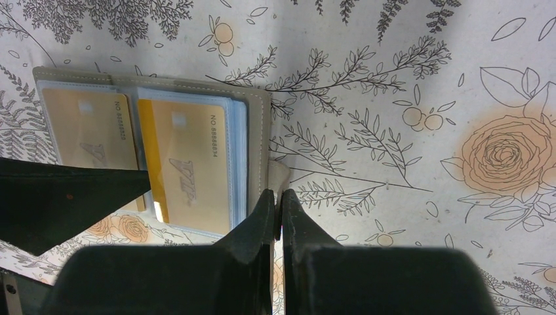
Could you figure out which of the spot at pixel 39,154 and the spot at pixel 261,14 is farther away?
The spot at pixel 39,154, by depth.
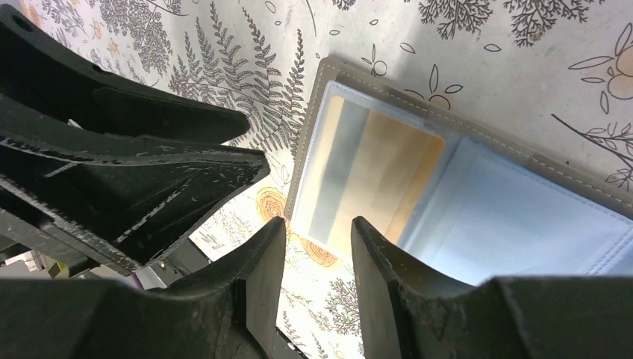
Could you figure out which of the spot at pixel 431,44 and the spot at pixel 351,265 is farther away?
The spot at pixel 351,265, by depth.
